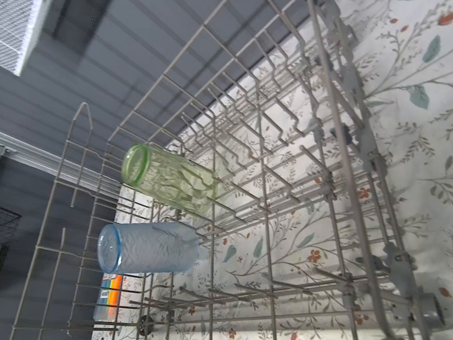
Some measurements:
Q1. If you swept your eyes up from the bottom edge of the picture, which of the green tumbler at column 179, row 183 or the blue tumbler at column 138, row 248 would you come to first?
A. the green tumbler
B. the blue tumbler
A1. B

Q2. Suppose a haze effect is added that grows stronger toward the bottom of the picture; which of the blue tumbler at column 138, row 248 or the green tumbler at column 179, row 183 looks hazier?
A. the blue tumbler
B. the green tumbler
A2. A

